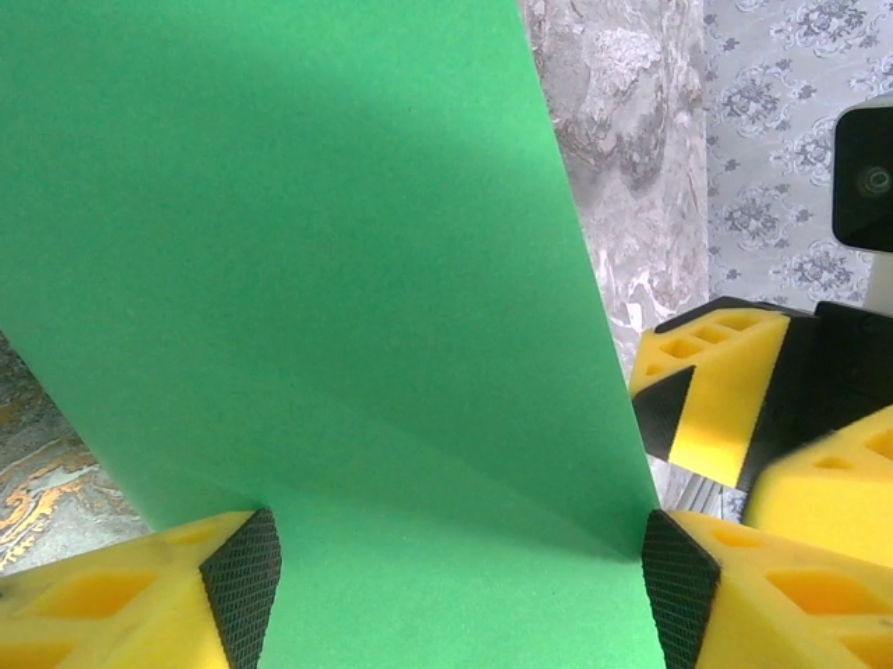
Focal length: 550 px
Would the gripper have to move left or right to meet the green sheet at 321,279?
left

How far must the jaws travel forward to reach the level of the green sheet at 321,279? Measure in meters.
0.006m

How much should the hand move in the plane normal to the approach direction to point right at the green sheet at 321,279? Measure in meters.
left: 0.020m / up: 0.045m

